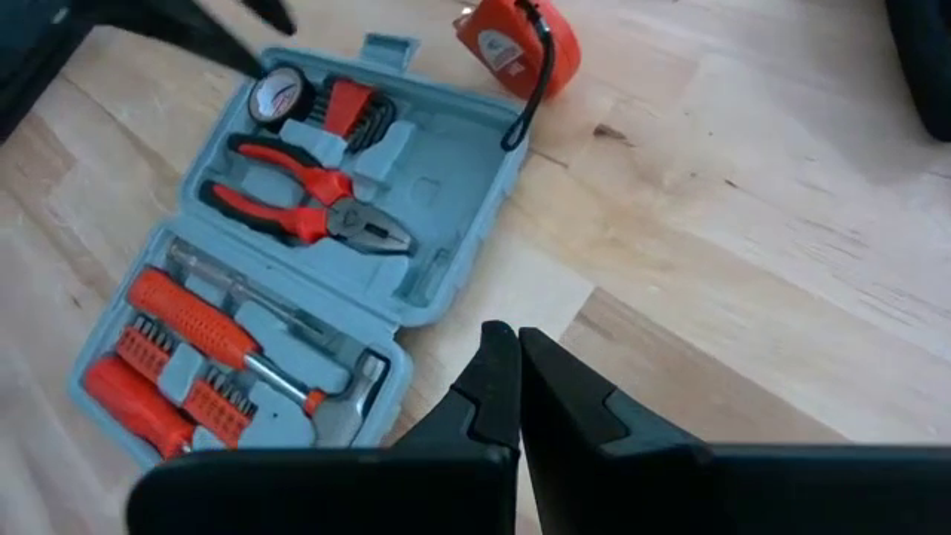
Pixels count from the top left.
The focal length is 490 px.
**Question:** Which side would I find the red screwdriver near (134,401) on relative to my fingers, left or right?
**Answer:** left

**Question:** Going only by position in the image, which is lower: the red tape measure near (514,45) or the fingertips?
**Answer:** the fingertips

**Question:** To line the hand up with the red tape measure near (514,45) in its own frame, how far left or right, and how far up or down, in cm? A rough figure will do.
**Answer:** right: 1 and up: 7

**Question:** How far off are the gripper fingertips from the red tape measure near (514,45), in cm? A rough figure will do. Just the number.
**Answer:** 17

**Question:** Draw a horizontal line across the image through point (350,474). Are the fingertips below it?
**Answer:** no

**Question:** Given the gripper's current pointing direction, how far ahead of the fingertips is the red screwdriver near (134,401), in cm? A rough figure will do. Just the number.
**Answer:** 13

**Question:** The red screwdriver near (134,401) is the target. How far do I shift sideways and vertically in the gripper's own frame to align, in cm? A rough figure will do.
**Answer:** left: 20 and down: 11

